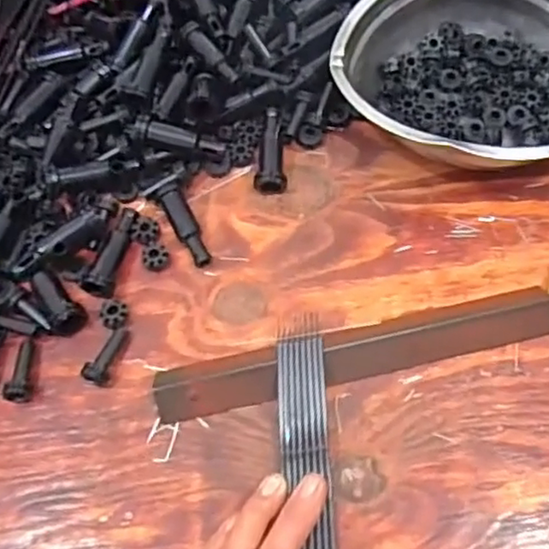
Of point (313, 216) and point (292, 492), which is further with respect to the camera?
point (313, 216)

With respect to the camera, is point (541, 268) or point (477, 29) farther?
point (477, 29)

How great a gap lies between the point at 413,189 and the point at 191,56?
0.21 metres

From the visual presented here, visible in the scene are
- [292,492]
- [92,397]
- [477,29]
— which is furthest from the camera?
[477,29]

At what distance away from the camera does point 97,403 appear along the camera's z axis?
0.45 metres

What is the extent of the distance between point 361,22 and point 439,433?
1.008 feet

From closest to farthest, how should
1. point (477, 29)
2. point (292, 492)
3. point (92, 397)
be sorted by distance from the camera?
1. point (292, 492)
2. point (92, 397)
3. point (477, 29)

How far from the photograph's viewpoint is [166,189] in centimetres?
48.8

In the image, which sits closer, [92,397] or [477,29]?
[92,397]

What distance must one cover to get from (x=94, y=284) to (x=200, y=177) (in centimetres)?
11.3

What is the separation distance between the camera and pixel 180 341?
459mm

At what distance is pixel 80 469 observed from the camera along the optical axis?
42.7 cm

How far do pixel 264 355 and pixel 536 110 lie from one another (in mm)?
287

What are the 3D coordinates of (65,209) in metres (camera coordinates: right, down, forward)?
(-0.150, -0.048, 0.490)

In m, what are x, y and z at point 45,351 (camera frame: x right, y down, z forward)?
(-0.151, 0.051, 0.460)

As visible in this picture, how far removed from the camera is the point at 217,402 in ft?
1.42

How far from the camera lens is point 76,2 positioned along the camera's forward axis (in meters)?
0.57

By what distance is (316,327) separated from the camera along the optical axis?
431 mm

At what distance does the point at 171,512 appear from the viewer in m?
0.41

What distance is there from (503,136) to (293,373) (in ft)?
0.82

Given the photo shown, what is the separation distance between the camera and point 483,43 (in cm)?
52.3

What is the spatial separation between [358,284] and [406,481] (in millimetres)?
134

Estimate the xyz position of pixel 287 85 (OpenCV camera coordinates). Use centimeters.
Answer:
(1.0, -15.0, 51.5)
